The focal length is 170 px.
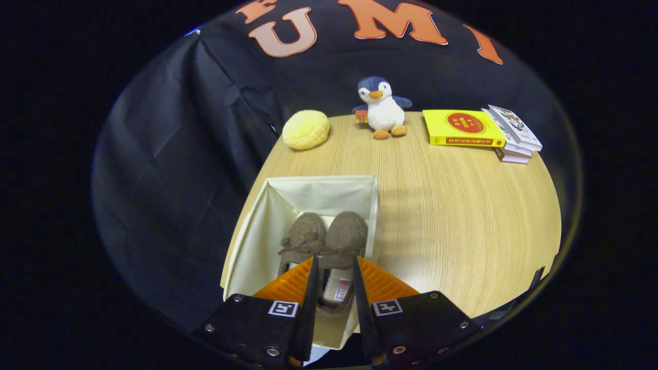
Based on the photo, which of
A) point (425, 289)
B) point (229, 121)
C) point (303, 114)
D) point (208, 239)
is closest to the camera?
point (425, 289)

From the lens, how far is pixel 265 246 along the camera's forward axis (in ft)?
0.915

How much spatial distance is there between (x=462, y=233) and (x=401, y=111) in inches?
16.84

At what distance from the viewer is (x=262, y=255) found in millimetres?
266

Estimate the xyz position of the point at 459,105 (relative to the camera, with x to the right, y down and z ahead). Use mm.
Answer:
(535, -422, 472)

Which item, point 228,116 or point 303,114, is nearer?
point 303,114

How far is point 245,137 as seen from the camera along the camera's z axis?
0.866 m

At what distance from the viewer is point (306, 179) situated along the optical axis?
10.70 inches

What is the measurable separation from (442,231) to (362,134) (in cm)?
42.4

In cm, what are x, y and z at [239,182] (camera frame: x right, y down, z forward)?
(-57.9, -6.3, 91.1)

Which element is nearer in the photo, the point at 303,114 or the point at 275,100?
the point at 303,114

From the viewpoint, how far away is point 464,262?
0.241 metres

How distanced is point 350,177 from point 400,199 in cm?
18.9

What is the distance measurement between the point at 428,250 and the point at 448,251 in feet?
0.147

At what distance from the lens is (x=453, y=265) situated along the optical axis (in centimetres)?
25.0

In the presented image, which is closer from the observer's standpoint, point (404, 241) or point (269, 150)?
point (404, 241)

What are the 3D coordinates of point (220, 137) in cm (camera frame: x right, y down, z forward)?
(-65.8, -35.6, 76.4)

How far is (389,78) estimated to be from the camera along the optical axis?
0.504 meters

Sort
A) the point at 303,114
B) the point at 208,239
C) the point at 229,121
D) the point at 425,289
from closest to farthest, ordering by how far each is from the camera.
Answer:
1. the point at 425,289
2. the point at 303,114
3. the point at 208,239
4. the point at 229,121

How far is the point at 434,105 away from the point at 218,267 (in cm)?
135.4

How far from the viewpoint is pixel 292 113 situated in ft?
2.909

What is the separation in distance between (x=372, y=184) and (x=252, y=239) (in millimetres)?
218

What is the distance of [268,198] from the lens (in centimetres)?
30.4
